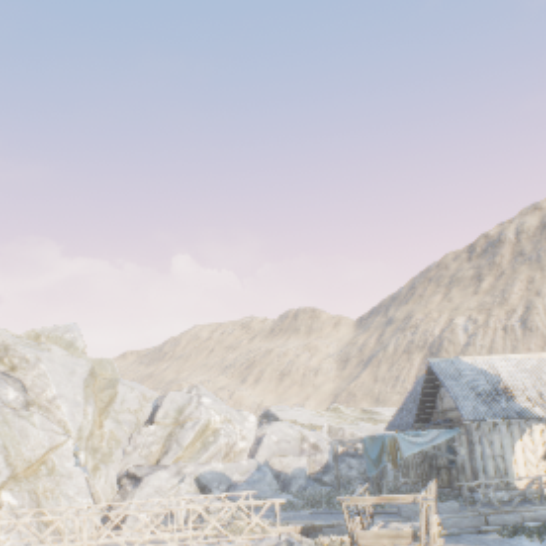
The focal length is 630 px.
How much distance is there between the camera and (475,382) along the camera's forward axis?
96.0 feet

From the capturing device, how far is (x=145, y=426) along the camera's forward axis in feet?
135

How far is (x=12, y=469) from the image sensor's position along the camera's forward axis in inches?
1268

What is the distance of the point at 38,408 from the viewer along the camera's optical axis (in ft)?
119

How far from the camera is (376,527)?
45.5ft

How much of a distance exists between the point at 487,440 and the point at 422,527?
16550 millimetres

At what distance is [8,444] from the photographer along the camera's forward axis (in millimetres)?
33004

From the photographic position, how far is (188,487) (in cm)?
3441

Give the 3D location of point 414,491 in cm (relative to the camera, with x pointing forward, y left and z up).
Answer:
(2952, -653, -1049)

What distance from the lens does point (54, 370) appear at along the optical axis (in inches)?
1524

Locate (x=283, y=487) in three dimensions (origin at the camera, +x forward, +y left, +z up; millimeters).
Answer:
(37381, -509, -13235)

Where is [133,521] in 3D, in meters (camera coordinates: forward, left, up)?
(32.14, 7.57, -13.44)

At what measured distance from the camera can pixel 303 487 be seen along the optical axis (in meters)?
37.3
